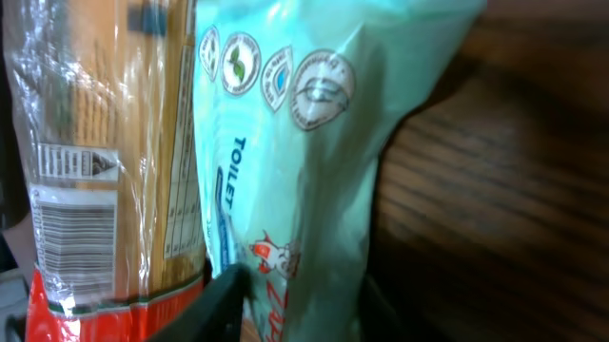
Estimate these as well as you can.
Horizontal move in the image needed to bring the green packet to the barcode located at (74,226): left.
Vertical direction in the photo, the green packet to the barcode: down.
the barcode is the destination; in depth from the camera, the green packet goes farther
